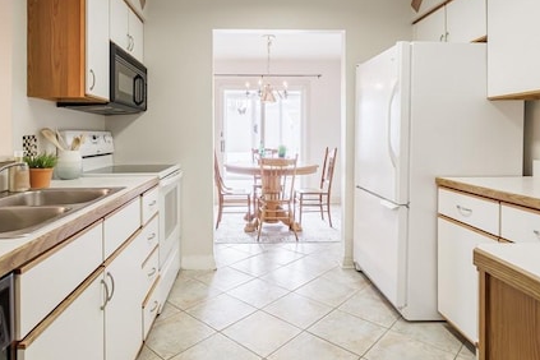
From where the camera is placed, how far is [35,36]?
1.65 meters

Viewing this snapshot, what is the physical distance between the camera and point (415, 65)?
6.52 feet

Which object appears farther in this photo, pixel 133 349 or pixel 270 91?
pixel 270 91

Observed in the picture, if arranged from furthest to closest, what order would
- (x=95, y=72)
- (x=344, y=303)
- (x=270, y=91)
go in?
(x=270, y=91)
(x=344, y=303)
(x=95, y=72)

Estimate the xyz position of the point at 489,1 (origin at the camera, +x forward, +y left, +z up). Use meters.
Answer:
(1.98, -1.31, 1.07)

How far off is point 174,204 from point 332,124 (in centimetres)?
391

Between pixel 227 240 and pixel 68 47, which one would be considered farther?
pixel 227 240

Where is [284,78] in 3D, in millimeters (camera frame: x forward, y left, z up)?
(5723, -230, 1769)

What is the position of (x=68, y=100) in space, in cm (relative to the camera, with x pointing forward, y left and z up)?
(193, 120, 48)

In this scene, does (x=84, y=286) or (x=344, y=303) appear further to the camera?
(x=344, y=303)

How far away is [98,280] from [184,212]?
1700 mm

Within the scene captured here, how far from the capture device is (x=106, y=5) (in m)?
1.91

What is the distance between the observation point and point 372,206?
99.1 inches

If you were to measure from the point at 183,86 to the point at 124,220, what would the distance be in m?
1.62

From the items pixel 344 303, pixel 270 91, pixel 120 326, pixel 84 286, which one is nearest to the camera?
pixel 84 286

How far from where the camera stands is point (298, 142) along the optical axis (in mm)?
6030

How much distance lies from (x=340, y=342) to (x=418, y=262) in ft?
2.18

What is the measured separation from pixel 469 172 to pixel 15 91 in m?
2.53

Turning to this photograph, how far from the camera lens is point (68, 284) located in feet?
3.28

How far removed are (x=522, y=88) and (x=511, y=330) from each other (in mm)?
1601

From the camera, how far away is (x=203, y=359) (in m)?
1.83

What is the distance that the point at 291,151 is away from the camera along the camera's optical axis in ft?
20.1

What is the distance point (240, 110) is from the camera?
5.98m
